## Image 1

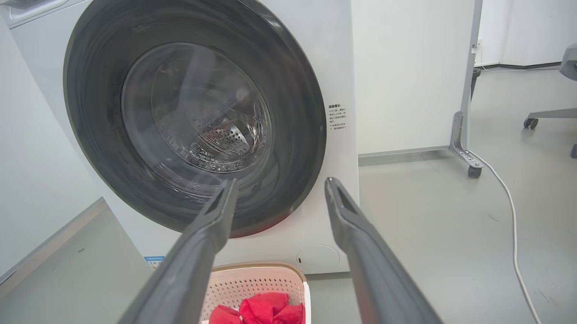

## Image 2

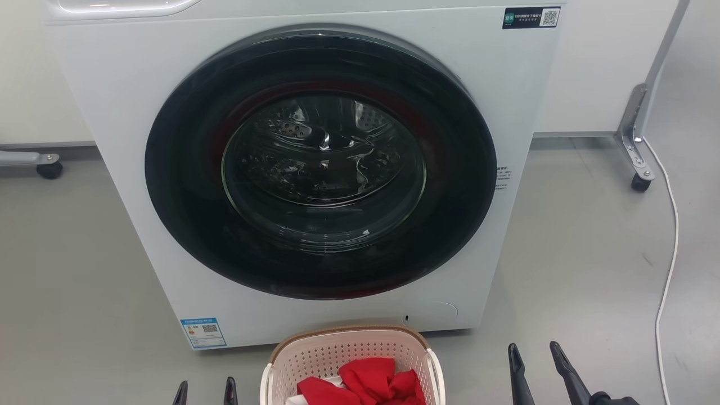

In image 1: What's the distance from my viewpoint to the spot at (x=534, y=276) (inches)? 20.3
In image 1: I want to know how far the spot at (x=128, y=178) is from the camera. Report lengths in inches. 19.0
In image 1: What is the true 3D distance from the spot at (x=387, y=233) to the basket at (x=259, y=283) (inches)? 17.7
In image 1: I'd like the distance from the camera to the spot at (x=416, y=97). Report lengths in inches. 37.3
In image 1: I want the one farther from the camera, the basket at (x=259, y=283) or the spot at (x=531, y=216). spot at (x=531, y=216)
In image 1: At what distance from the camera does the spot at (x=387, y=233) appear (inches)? 29.0
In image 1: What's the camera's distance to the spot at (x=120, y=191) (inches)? 19.1
